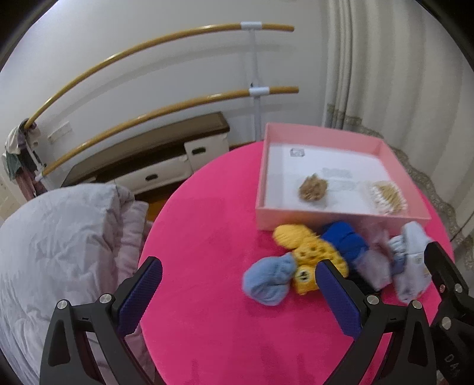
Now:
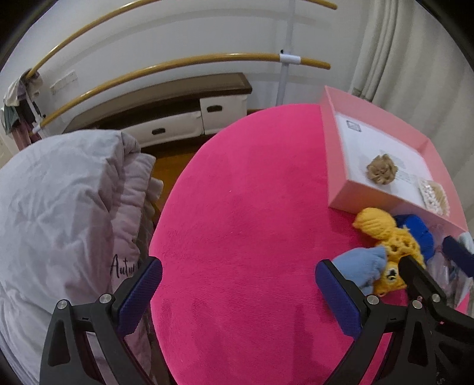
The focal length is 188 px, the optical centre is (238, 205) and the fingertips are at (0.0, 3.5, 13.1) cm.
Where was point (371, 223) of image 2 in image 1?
[281, 237]
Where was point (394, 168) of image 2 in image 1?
[323, 185]
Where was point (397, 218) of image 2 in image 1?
[322, 227]
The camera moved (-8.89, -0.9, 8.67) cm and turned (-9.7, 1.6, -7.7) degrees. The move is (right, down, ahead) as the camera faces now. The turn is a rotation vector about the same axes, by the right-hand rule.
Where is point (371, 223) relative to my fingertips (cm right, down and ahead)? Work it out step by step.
In image 1: (281, 237)
Lens distortion: too large to triangulate
Depth by eye ≈ 16.2 cm
Right of the camera ≈ 14.1 cm
Down from the camera ≈ 1.9 cm
From the fingertips = (right, down, depth) − fingertips = (14.1, 1.9, 16.2) − (0.0, 3.5, 13.1) = (14.1, -1.6, 3.1) cm
If I closed now, would that point be between the fingertips? no
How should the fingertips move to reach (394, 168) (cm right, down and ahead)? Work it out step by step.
In image 1: (323, 185)
Lens distortion: too large to triangulate
Depth by eye ≈ 20.2 cm
Right of the camera ≈ 23.0 cm
Down from the camera ≈ -5.3 cm
From the fingertips = (right, down, depth) − fingertips = (23.0, -5.3, 20.2) − (0.0, 3.5, 13.1) = (23.0, -8.8, 7.1) cm
If I closed now, would that point be between the fingertips? no
